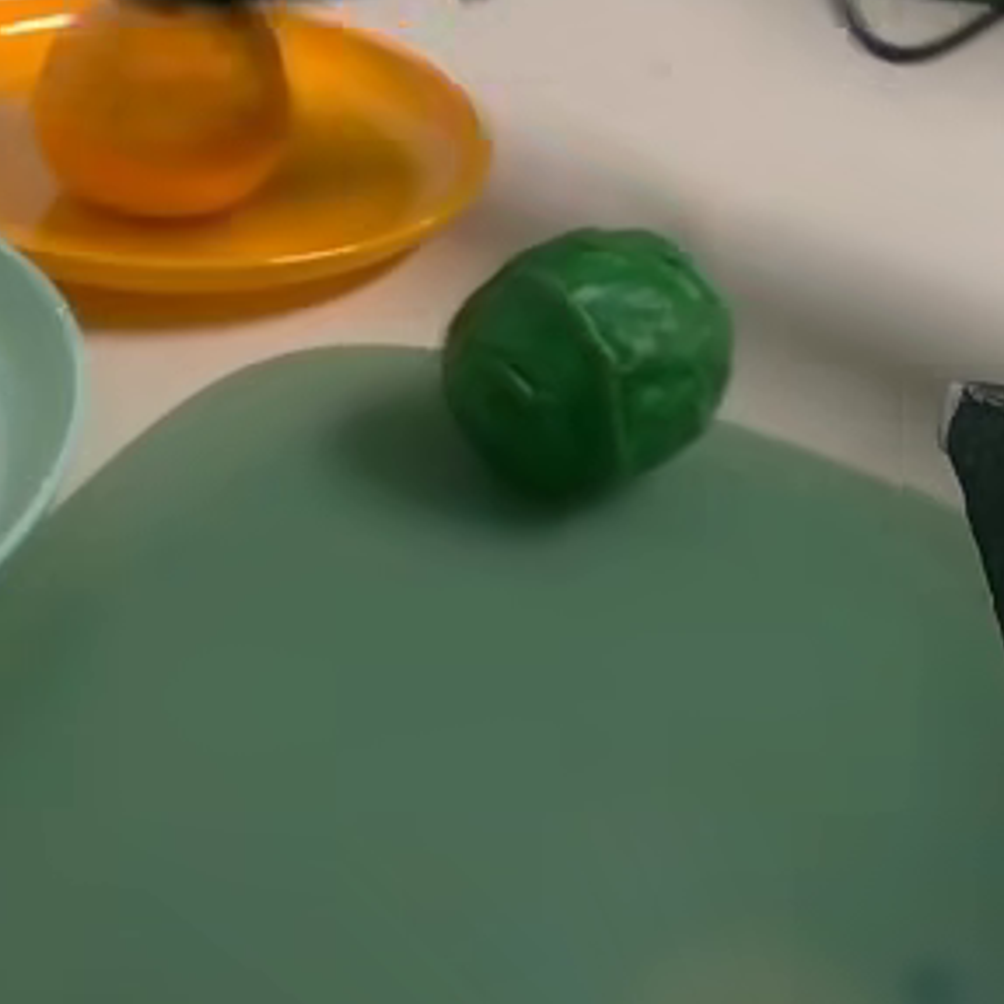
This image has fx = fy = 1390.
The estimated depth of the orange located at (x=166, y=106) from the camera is 36.0 centimeters.
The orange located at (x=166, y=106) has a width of 6.9 centimeters.
